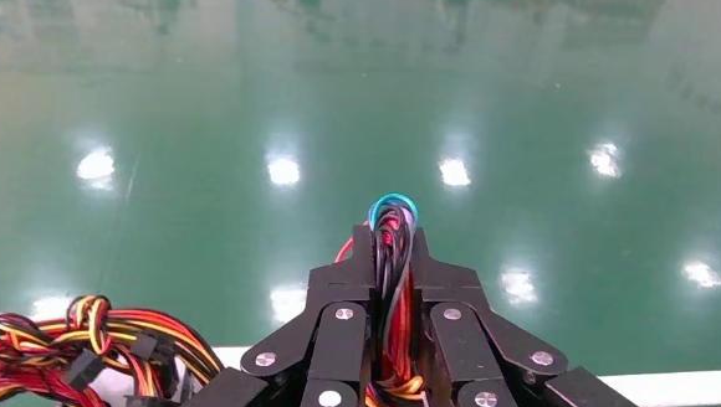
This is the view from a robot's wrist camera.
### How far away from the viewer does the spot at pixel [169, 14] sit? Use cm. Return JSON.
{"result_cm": 309.3}

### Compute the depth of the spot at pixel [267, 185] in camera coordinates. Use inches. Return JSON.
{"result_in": 78.2}

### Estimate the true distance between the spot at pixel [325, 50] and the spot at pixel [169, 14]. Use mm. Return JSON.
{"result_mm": 935}

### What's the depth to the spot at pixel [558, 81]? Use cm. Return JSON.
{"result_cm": 290.5}

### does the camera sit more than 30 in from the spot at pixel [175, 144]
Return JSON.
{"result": true}

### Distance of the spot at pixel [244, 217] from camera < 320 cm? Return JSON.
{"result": true}

